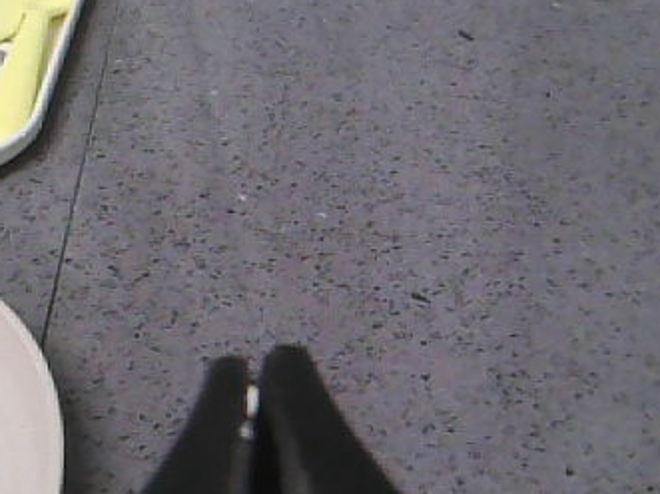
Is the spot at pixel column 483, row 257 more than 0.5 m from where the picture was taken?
No.
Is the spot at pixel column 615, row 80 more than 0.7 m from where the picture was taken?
No.
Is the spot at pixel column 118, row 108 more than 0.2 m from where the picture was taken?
Yes.
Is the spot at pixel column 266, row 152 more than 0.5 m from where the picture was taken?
No.
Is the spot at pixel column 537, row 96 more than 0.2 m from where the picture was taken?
Yes.
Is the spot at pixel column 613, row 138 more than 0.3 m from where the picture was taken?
Yes.
